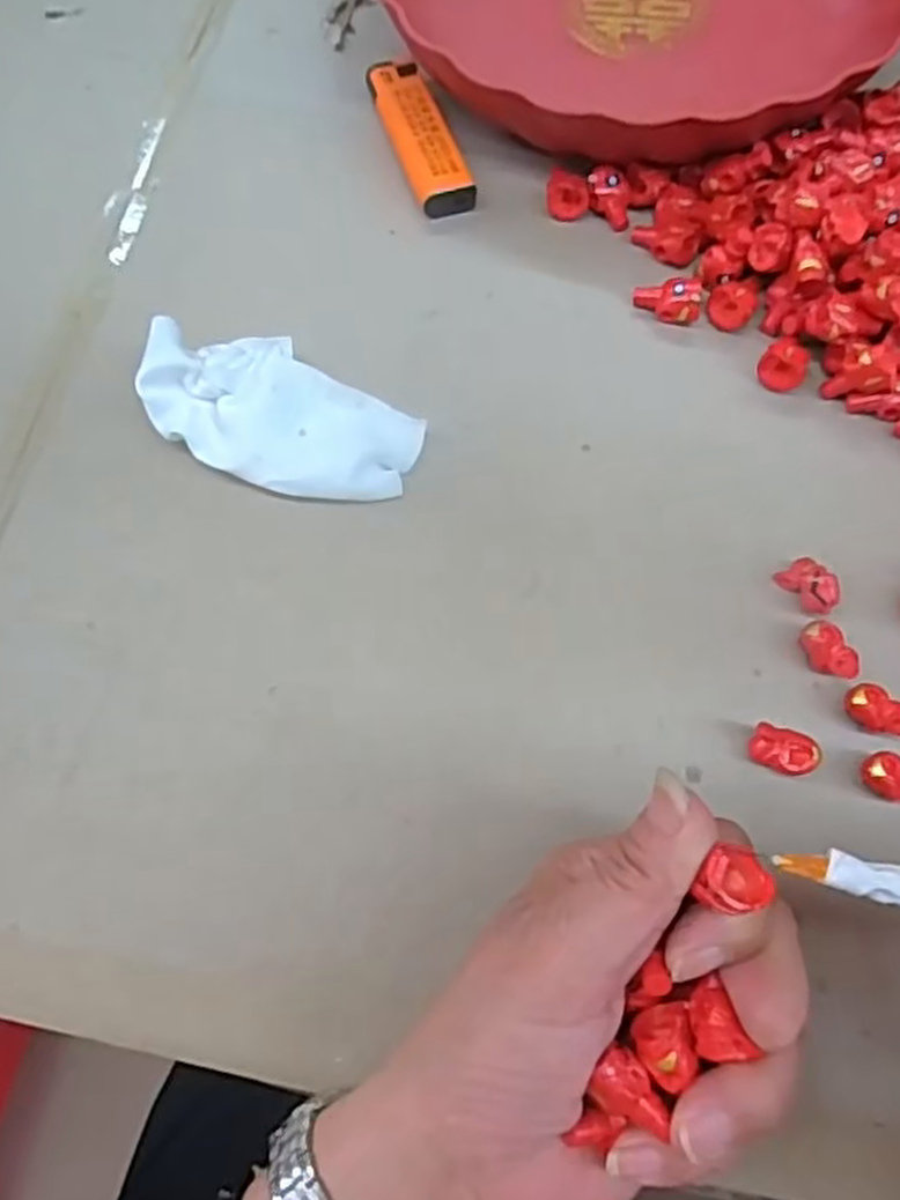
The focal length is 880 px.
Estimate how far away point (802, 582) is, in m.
0.295
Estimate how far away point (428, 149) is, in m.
0.363
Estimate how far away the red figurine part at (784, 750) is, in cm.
28.2
